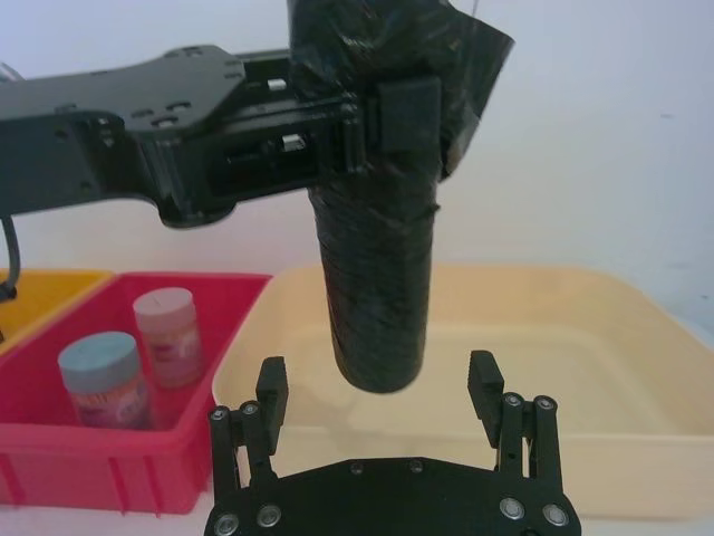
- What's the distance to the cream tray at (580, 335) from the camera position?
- Close to 0.479m.
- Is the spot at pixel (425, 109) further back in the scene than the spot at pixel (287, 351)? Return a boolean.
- False
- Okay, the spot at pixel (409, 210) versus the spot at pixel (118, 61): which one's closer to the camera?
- The spot at pixel (409, 210) is in front.
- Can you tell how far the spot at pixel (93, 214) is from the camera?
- The depth is 0.526m.
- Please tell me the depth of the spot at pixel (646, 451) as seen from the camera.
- I'd say 0.242m.
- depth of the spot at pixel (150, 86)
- 0.128m or so.
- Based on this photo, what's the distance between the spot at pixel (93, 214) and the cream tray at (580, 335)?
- roughly 0.581m
